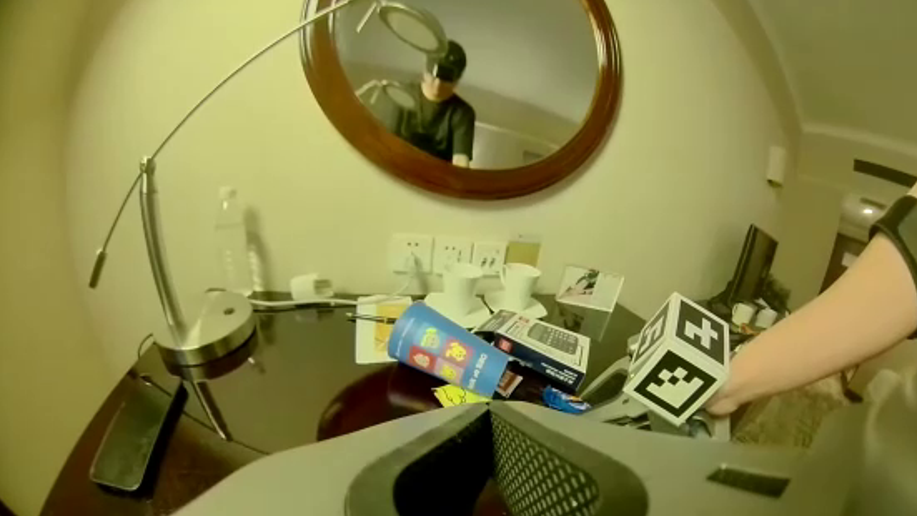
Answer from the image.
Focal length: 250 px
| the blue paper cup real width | 2.9 in. |
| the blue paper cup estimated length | 6.1 in. |
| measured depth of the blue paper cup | 12.3 in. |
